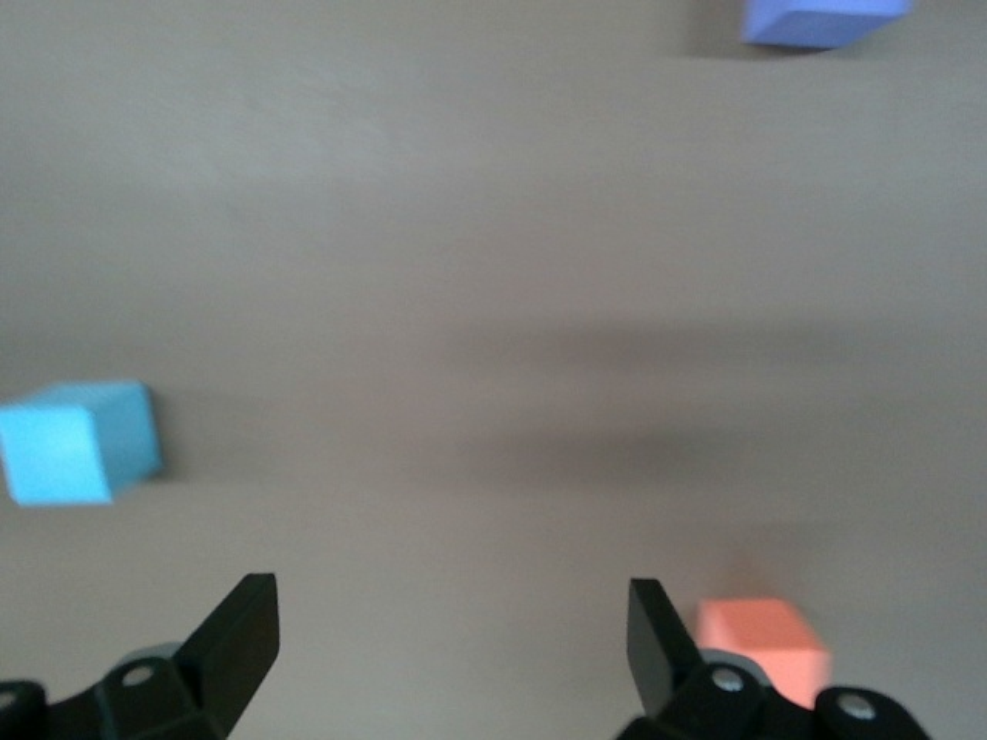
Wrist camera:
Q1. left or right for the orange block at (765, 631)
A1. Right for the orange block at (765, 631).

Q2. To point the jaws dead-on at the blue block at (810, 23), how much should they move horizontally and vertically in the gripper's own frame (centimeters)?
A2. Go 18.8cm right and 23.4cm up.

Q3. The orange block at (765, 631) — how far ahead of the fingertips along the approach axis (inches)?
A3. Estimated 9.7in.

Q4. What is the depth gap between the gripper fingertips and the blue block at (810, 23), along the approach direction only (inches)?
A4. 7.6in more.

